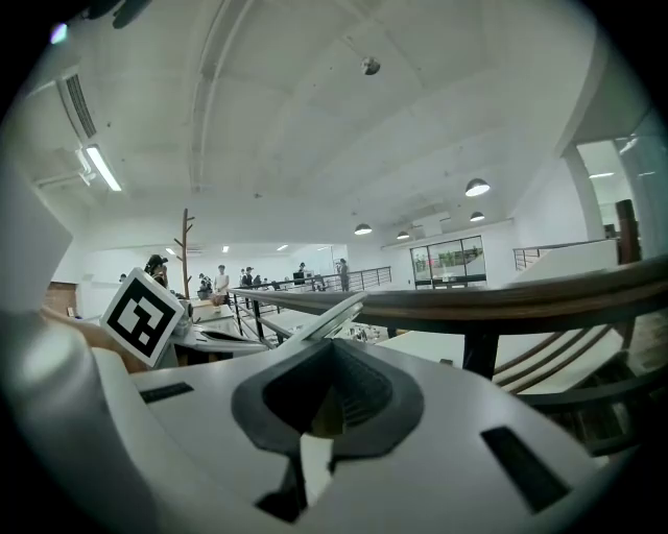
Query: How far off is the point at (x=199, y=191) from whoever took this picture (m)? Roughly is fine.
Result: 2.85 meters
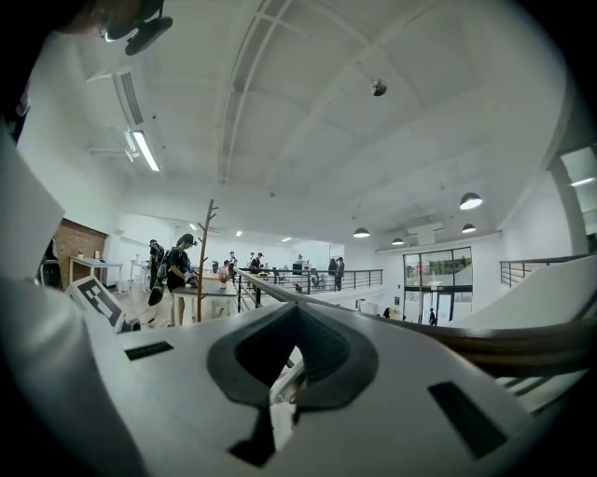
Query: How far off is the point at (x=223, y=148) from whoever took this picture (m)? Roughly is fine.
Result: 2.57 meters
